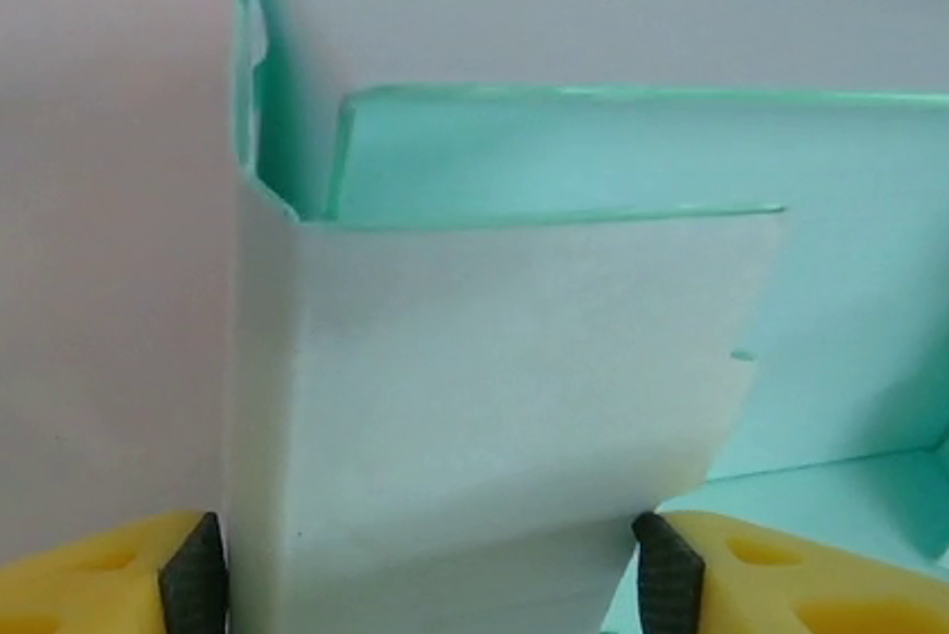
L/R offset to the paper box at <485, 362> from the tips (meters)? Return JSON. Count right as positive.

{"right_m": 0.004}

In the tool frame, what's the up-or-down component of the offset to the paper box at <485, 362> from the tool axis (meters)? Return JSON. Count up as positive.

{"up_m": 0.028}

